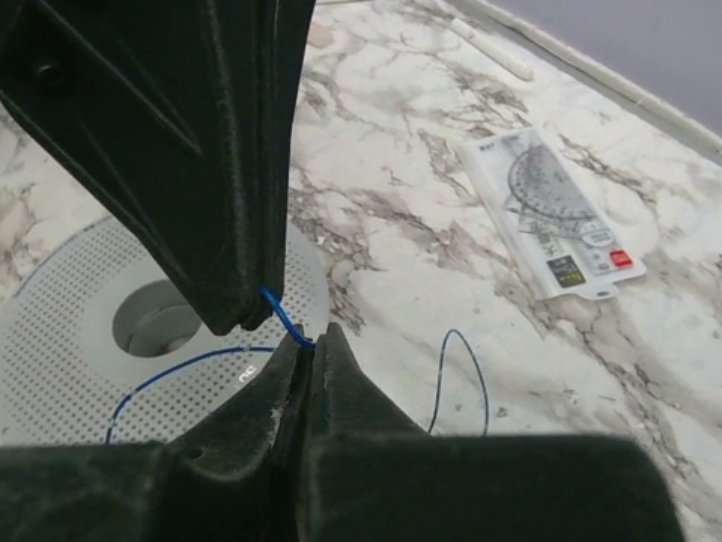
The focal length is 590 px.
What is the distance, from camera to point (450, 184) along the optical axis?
1.596 feet

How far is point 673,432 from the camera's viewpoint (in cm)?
34.7

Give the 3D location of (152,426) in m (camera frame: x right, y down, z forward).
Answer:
(-0.105, 0.079, 0.295)

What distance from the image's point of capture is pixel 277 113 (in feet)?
0.405

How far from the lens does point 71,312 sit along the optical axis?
0.344 m

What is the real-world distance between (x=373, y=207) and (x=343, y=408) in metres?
0.394

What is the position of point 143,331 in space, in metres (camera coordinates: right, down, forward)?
(-0.131, 0.037, 0.351)

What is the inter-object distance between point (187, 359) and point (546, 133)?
1.198 feet

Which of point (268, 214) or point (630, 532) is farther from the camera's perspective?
point (268, 214)

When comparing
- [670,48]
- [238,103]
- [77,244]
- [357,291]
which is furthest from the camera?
[670,48]

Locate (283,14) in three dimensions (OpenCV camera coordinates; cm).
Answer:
(-1.7, -5.5, 12.4)

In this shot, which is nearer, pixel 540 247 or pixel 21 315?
pixel 21 315

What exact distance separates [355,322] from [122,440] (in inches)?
6.71

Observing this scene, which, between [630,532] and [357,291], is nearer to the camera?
[630,532]

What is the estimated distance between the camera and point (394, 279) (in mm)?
429

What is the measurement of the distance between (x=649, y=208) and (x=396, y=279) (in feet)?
0.674

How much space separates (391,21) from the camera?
65.6 cm

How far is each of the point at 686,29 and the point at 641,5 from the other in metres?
0.048

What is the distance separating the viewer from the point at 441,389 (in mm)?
372

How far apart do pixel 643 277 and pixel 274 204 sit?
36.4 centimetres

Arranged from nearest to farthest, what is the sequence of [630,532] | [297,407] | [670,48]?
[630,532]
[297,407]
[670,48]

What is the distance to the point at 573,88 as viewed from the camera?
0.558m

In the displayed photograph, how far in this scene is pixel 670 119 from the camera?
0.526 metres
